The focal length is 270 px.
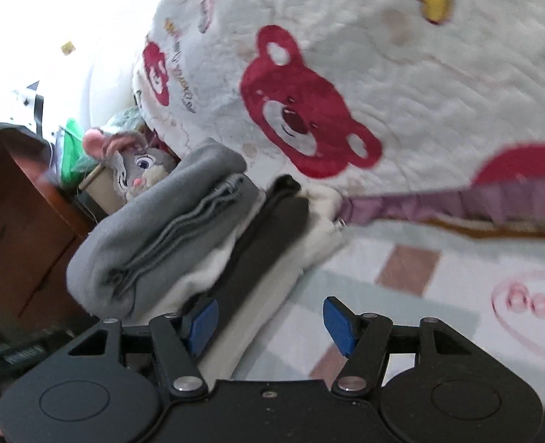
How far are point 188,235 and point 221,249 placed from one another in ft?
0.142

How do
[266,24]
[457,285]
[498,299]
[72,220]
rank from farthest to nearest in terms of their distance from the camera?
[72,220] → [266,24] → [457,285] → [498,299]

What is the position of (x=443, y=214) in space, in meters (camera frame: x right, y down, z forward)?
(0.211, -0.012, 0.302)

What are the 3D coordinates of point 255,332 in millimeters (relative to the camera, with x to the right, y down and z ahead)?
(-22, 141, 338)

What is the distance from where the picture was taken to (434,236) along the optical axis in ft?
0.978

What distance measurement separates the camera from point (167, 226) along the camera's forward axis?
281mm

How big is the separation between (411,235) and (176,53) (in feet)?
1.790

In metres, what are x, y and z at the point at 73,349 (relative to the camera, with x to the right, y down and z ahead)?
(-0.061, 0.038, 0.063)

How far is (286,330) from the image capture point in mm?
331

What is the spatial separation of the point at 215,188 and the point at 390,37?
0.250 meters

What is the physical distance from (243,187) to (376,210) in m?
0.186

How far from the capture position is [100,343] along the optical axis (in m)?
0.074

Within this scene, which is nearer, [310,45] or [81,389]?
[81,389]

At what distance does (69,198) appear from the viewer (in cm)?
72.3

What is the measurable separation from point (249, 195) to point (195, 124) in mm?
374

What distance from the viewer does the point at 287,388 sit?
5.5cm

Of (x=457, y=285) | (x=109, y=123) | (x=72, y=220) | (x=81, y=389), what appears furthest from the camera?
(x=109, y=123)

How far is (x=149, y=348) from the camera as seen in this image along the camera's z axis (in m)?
0.084

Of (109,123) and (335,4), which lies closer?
(335,4)

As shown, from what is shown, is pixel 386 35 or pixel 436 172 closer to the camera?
pixel 386 35

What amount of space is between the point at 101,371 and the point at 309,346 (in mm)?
275

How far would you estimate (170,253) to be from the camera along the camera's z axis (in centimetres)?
28.4

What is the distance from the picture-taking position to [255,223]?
348 mm
